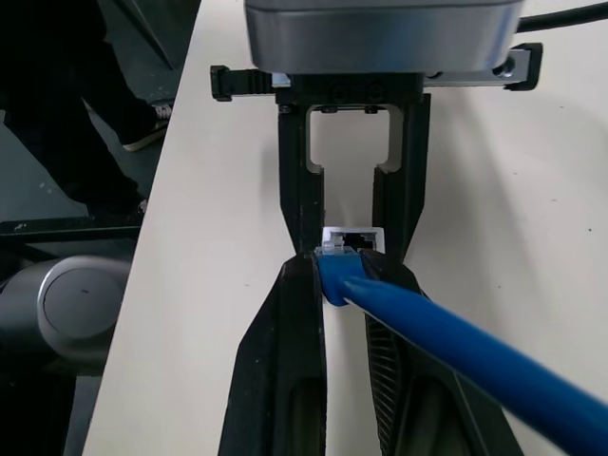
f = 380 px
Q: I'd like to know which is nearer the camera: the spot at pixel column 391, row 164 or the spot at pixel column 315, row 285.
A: The spot at pixel column 315, row 285.
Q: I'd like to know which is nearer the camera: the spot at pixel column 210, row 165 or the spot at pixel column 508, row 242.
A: The spot at pixel column 508, row 242.
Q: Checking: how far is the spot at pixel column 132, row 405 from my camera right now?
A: Approximately 13.8 cm.
